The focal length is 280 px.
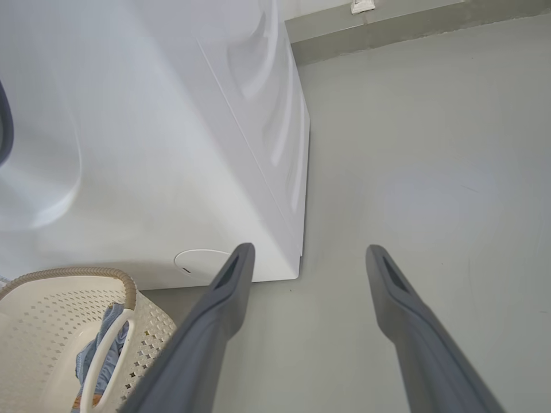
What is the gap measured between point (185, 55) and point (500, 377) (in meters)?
0.406

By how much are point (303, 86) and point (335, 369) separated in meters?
0.668

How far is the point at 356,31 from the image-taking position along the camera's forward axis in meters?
0.723

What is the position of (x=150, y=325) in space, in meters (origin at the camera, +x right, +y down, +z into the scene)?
(-0.153, 0.147, 0.360)

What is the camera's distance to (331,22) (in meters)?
0.776

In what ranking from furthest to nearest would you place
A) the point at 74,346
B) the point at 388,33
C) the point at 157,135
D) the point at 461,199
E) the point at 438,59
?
the point at 388,33
the point at 438,59
the point at 74,346
the point at 461,199
the point at 157,135

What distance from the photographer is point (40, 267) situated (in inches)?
17.59

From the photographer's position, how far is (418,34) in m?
0.702

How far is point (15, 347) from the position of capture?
17.23 inches

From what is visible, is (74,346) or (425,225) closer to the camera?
(425,225)

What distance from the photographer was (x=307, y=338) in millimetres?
362

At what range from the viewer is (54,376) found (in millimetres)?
468

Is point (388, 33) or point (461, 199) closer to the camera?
point (461, 199)

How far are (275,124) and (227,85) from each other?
0.129m

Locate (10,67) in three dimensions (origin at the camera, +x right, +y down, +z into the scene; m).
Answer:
(-0.189, -0.099, 0.207)

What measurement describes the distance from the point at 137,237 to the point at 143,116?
18.1 cm

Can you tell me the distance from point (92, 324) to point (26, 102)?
1.344ft

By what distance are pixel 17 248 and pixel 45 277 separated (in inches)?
2.10

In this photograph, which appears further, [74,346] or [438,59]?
[438,59]

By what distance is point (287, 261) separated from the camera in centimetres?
35.4

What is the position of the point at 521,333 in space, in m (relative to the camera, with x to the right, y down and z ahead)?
(0.267, 0.139, 0.275)

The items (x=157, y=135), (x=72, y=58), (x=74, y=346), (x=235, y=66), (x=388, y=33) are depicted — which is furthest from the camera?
(x=388, y=33)

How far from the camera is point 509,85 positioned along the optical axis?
0.498m
